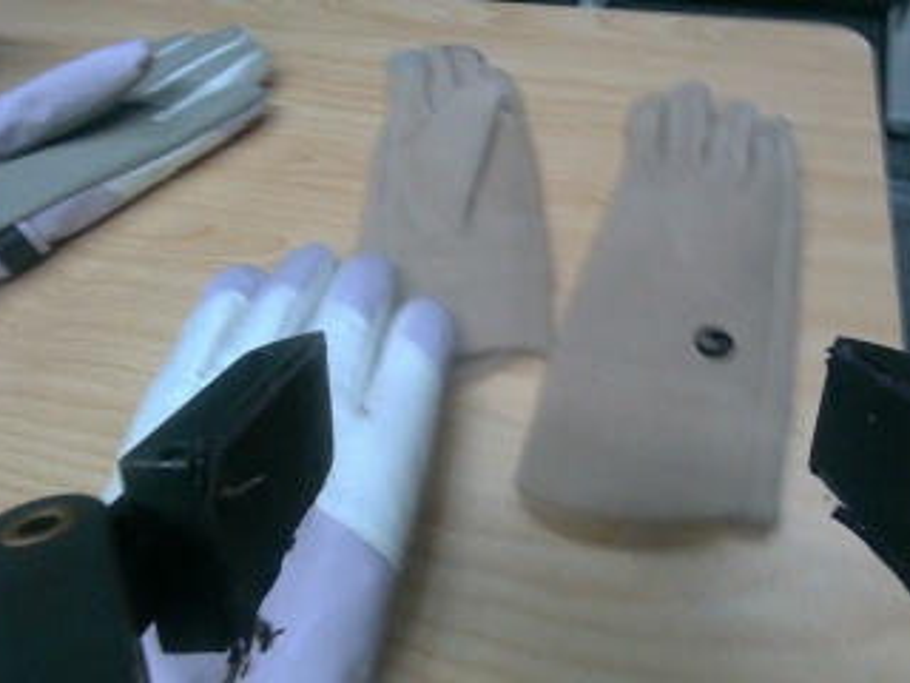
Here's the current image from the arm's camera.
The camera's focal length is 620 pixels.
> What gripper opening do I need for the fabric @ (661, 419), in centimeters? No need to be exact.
about 9 cm
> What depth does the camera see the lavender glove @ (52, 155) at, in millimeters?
about 309 mm
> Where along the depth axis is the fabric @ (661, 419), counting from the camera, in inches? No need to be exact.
about 9 in
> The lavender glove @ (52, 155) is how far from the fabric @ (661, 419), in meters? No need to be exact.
about 0.32 m
